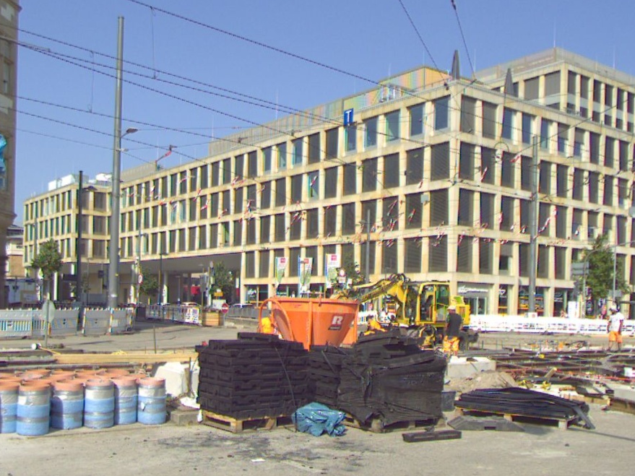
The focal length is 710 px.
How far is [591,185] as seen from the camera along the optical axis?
245 feet

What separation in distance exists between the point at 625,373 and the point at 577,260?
3983 cm

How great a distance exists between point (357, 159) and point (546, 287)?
69.1 feet

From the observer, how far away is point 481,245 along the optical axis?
6323cm

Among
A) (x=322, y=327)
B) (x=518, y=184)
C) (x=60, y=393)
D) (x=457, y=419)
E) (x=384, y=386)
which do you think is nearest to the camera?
(x=60, y=393)

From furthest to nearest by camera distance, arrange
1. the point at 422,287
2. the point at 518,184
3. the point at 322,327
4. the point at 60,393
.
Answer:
1. the point at 518,184
2. the point at 422,287
3. the point at 322,327
4. the point at 60,393

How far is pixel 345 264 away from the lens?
201 feet

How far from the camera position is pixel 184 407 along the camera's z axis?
8.29 meters

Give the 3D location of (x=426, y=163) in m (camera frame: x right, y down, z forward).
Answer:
(9.12, -6.00, 62.88)

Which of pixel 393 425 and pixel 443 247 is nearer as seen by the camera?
pixel 393 425

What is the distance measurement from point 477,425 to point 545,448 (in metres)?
1.23

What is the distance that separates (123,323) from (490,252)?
131ft

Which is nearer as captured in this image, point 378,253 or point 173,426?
point 173,426

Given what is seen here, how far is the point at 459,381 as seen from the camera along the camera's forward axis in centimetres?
1150

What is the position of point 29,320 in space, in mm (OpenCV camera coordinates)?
(-10822, 2942, 25575)

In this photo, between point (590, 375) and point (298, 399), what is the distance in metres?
11.0

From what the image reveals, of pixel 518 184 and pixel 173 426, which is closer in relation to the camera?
pixel 173 426

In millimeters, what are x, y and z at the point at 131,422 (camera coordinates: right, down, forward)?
(-2136, 2031, 7881)

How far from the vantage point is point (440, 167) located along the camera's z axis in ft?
202

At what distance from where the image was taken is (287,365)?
27.8 feet

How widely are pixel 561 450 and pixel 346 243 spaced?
177 ft

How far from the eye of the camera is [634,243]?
260 feet

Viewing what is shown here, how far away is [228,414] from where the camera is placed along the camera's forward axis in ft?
25.7
